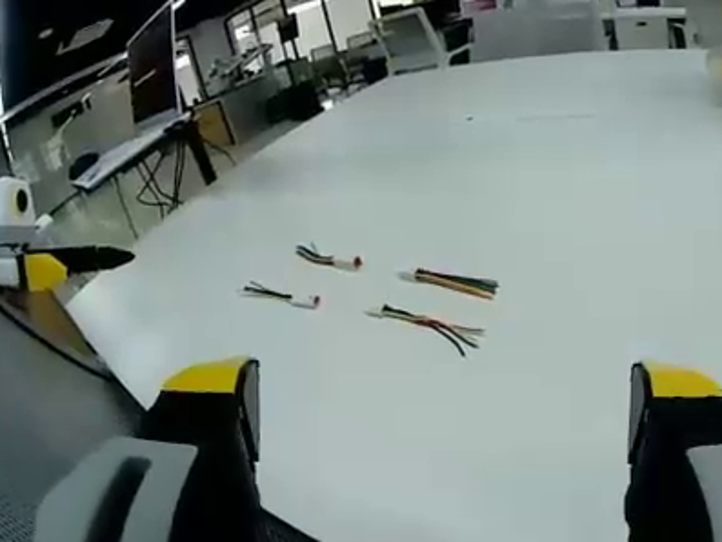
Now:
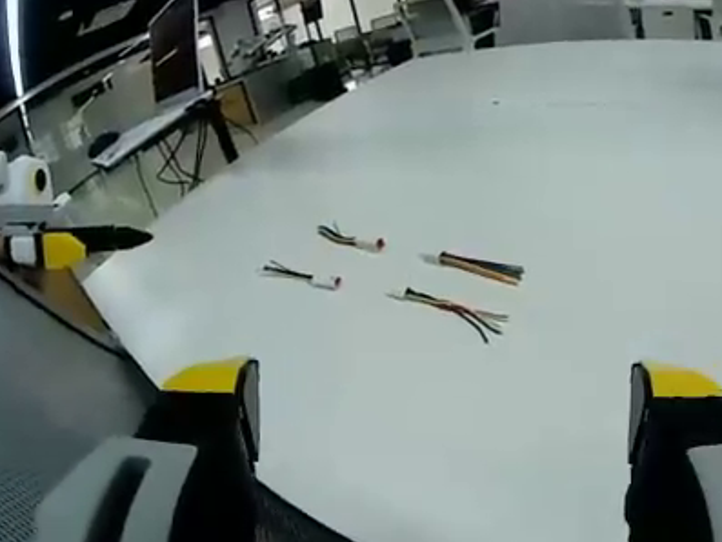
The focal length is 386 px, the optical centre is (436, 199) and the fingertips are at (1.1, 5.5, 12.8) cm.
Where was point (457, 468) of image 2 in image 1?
[441, 479]
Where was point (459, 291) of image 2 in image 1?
[435, 307]
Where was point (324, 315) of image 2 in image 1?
[306, 334]
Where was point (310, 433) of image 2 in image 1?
[297, 449]
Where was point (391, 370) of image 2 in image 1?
[372, 385]
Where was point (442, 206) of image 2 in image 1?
[418, 223]
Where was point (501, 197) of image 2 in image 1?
[474, 212]
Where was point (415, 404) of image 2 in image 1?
[397, 418]
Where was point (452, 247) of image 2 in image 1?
[428, 264]
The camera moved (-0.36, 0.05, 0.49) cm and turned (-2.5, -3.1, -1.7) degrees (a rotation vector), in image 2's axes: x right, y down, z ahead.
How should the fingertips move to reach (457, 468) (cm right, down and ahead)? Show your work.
Same point in image 1: (441, 479)
Lens distortion: too large to triangulate
Depth by eye ~ 15.6 cm
Right of the camera ~ 1.0 cm
Down from the camera ~ 13.2 cm
From the fingertips = (right, down, depth) - fingertips = (1.0, 13.2, 15.6) - (1.1, 5.5, 12.8) = (-0.1, 7.7, 2.8) cm
Between the fingers? no
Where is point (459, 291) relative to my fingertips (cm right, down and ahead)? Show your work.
Same point in image 1: (435, 307)
Lens distortion: small
With the camera's turn undone = (435, 307) rotated by (2.5, 3.1, 1.7) degrees = (453, 289)
Parallax in x = 453 - 459 = -6 px, too small to triangulate
Depth by eye ~ 26.9 cm
Right of the camera ~ 1.6 cm
Down from the camera ~ 6.6 cm
From the fingertips = (right, down, depth) - fingertips = (1.6, 6.6, 26.9) - (1.1, 5.5, 12.8) = (0.5, 1.1, 14.1) cm
Between the fingers? no
